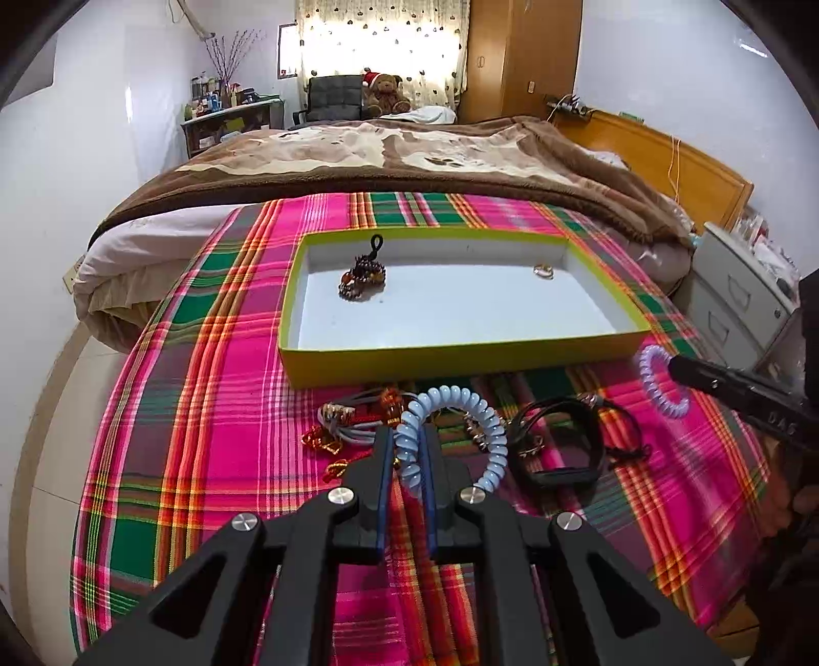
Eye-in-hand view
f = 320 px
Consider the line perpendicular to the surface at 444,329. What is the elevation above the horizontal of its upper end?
around 90 degrees

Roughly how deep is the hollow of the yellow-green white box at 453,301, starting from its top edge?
around 3.1 centimeters

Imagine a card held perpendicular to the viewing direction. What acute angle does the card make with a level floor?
around 46 degrees

